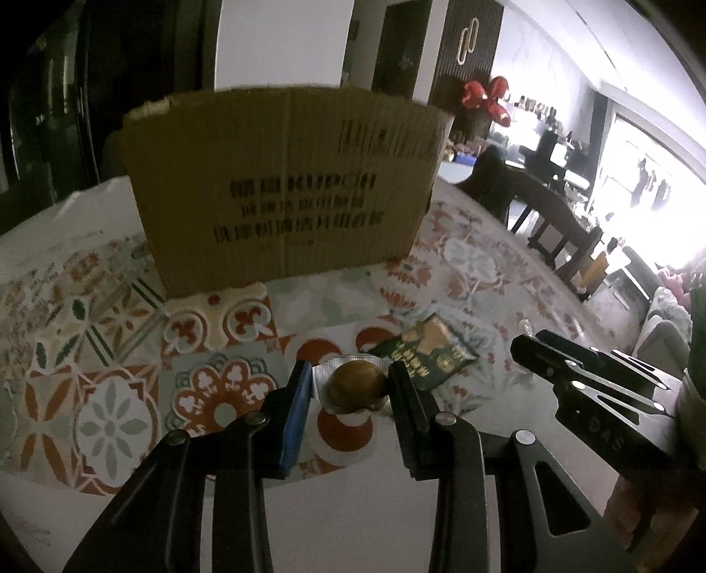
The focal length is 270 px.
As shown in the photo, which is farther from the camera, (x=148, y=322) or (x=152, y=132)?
(x=148, y=322)

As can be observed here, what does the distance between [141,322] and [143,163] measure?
127 millimetres

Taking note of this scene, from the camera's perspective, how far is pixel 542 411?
16.5cm

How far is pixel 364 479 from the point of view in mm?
127

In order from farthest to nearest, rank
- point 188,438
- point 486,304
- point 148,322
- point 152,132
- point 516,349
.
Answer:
point 486,304 → point 148,322 → point 516,349 → point 152,132 → point 188,438

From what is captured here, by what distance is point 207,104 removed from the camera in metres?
0.103

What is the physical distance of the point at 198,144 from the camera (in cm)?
11.8

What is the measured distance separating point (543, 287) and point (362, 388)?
30.3cm

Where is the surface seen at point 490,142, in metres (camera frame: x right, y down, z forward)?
(1.490, -1.670, 2.234)

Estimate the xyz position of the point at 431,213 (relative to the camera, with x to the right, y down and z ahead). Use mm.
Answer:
(116, -122, 359)

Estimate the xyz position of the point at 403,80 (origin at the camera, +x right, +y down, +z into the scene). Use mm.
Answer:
(560, -2277, 2099)

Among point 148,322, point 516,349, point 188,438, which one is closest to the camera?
point 188,438

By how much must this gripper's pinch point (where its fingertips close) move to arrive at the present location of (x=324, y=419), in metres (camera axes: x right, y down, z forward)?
(-0.015, 0.037, 0.020)

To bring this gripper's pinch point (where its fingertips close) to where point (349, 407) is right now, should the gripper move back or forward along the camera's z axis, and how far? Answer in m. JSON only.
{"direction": "back", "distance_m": 0.019}

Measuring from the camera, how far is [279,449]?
0.208 ft

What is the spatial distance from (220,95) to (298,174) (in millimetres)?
74

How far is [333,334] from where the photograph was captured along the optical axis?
0.195 m

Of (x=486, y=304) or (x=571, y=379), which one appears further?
(x=486, y=304)

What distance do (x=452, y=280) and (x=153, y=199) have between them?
0.867 feet

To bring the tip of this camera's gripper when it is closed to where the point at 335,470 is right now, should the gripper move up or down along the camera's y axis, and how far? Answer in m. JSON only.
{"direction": "down", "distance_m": 0.060}

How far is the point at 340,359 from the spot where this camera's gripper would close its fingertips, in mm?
7

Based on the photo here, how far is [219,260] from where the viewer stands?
0.610 ft

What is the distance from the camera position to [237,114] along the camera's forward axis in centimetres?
11.5

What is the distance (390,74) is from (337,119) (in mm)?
3231

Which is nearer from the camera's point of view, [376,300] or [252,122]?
[252,122]

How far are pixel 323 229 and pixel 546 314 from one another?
10.01 inches

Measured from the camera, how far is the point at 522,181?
0.479 metres
